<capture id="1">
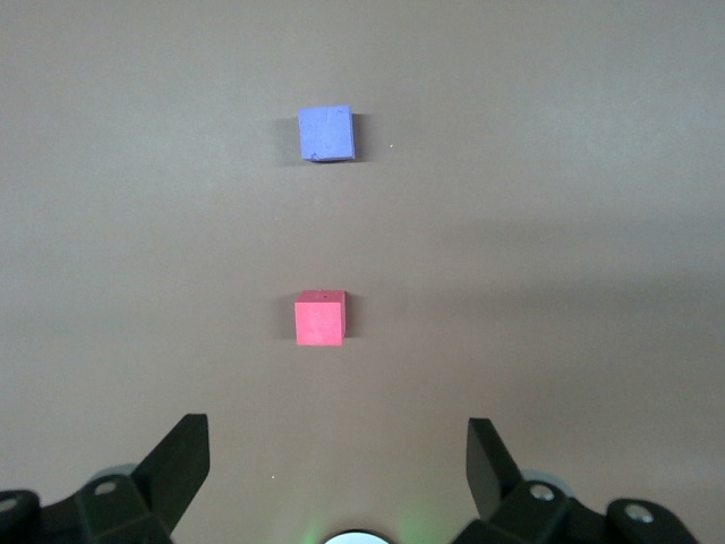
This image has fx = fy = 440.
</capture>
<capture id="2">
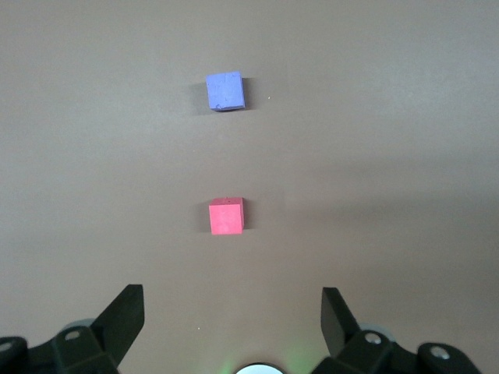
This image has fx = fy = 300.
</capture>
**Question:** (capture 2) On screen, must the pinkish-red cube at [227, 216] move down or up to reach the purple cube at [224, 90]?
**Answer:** up

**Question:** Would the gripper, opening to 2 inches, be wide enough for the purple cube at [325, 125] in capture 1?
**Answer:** no

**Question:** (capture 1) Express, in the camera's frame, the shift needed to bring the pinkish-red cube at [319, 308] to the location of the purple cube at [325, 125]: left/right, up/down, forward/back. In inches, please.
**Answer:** 0.5 to the right, then 8.6 up, then 1.9 back

